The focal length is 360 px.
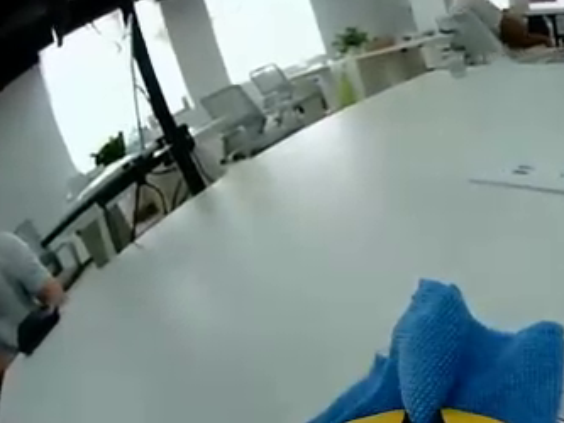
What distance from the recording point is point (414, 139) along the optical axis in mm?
412

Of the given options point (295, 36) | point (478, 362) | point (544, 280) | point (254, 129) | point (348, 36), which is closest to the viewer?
point (478, 362)

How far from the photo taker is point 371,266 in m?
0.22

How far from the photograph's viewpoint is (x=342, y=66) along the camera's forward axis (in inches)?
137.79

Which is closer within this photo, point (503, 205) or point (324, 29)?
point (503, 205)

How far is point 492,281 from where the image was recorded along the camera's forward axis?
0.16 m

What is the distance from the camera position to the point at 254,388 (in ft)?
0.58

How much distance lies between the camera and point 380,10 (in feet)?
16.86

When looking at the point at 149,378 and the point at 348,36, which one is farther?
the point at 348,36

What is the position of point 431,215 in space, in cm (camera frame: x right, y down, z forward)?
(10.9, 0.2, 24.6)

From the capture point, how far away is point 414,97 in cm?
63.8

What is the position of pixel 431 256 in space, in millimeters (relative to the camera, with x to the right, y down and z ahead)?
(92, 28, 205)

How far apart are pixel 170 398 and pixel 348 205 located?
0.22m

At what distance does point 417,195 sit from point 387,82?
11.842ft

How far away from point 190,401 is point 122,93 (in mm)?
4318

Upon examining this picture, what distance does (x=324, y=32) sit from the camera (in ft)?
15.97

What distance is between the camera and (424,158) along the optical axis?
0.34 m

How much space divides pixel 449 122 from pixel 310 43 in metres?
4.97

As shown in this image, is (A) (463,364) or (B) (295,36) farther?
(B) (295,36)

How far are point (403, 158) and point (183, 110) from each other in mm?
4348

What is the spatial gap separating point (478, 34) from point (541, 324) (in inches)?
69.53

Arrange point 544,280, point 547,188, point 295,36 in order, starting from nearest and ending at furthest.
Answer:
1. point 544,280
2. point 547,188
3. point 295,36

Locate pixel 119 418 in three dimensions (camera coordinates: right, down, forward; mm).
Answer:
(-129, 135, 205)
